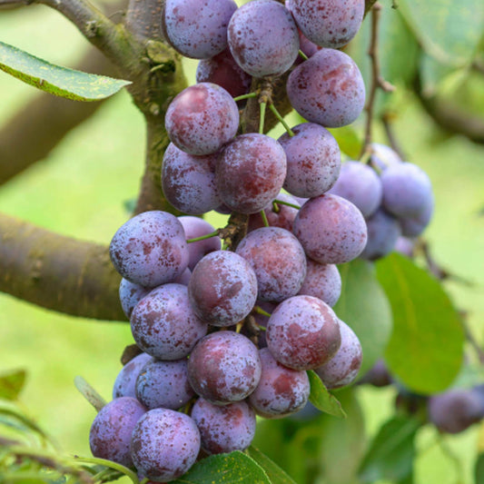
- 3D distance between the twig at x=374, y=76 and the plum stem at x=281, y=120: 200 mm
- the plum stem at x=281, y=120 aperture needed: 2 mm
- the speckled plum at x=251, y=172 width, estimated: 33 mm
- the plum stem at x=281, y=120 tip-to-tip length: 16 mm
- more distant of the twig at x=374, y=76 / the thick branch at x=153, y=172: the twig
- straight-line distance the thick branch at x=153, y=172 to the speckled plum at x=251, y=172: 124 mm
